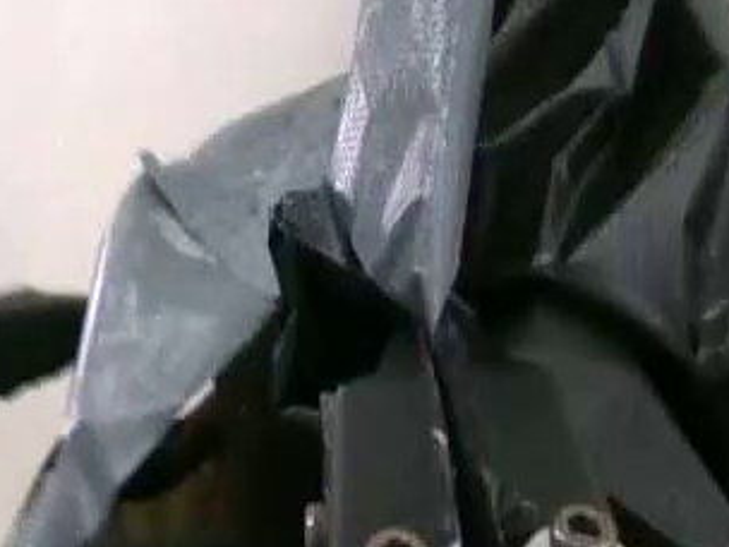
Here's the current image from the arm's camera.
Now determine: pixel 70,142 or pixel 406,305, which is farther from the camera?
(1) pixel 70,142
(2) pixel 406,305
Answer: (1) pixel 70,142
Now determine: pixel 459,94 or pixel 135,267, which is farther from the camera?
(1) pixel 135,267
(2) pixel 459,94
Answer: (1) pixel 135,267
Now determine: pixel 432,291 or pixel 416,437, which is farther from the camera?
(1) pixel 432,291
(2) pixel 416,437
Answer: (1) pixel 432,291
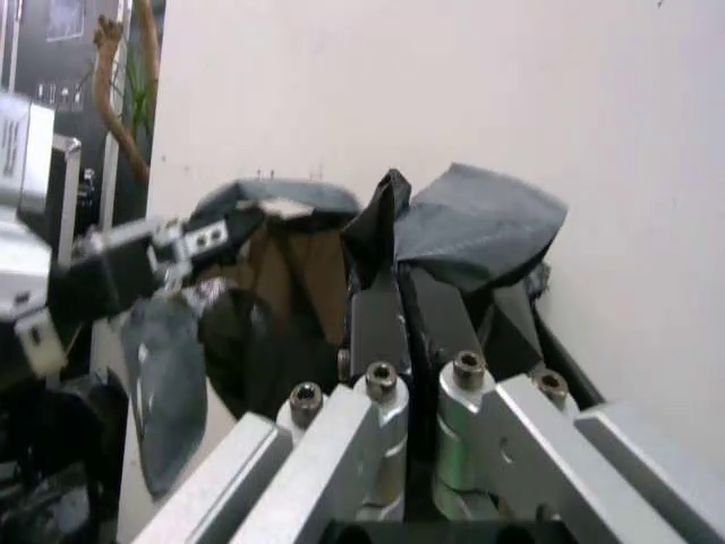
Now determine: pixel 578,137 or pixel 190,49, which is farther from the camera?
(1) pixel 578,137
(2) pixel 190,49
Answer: (2) pixel 190,49
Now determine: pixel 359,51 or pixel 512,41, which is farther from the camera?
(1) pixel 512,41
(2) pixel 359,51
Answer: (2) pixel 359,51
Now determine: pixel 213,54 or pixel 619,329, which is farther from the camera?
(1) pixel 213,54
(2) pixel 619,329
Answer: (1) pixel 213,54
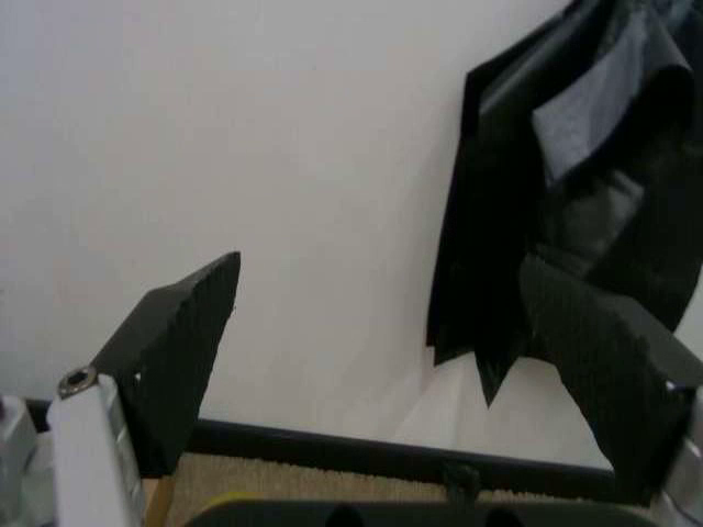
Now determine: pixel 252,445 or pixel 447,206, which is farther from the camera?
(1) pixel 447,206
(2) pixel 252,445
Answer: (2) pixel 252,445
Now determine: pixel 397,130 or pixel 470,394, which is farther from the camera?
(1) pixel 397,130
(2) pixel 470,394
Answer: (2) pixel 470,394
